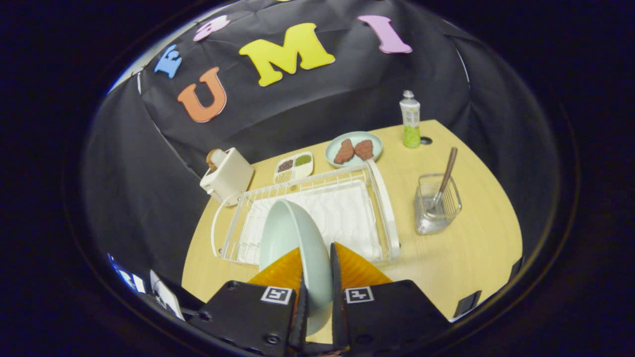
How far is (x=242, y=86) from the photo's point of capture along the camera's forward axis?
515 mm

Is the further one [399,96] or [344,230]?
[399,96]

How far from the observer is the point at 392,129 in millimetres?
586

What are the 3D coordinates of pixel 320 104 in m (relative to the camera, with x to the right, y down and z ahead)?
(-0.006, -0.393, 0.628)

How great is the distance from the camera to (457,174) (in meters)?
0.338

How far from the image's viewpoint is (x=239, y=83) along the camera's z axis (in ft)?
1.637

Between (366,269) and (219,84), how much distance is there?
865 mm

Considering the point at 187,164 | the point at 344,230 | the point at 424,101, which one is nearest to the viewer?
the point at 344,230

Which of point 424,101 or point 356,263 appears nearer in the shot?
point 356,263

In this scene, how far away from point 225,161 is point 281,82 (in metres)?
0.443

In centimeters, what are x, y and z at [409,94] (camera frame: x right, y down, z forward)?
(25.0, -29.1, 33.9)

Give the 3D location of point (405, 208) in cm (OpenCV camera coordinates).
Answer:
(19.8, 6.9, 33.9)

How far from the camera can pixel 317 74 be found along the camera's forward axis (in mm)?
511

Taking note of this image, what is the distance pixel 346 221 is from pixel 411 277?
21.5 cm

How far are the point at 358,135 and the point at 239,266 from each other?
66.5 cm

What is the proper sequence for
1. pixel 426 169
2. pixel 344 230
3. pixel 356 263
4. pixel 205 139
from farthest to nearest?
pixel 205 139 > pixel 426 169 > pixel 344 230 > pixel 356 263

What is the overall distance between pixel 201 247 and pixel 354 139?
80.7cm

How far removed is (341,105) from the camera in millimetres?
631

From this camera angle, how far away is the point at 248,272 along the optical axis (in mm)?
334

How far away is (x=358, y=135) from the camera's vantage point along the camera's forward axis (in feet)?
1.939

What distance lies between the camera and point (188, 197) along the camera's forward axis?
0.709m

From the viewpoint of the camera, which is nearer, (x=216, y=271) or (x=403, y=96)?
(x=216, y=271)

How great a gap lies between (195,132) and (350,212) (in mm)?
925
